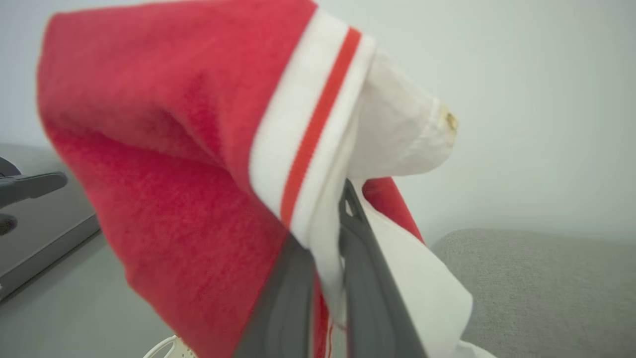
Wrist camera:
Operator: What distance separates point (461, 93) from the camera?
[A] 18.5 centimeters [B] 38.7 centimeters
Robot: B
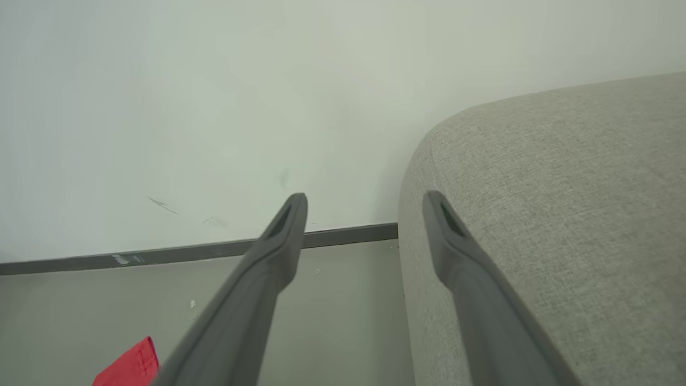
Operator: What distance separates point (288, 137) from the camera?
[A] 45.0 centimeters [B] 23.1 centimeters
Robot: A
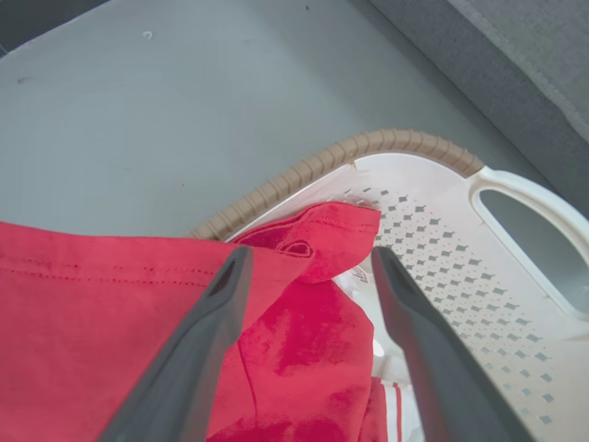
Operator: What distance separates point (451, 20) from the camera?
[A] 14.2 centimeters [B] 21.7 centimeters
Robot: B
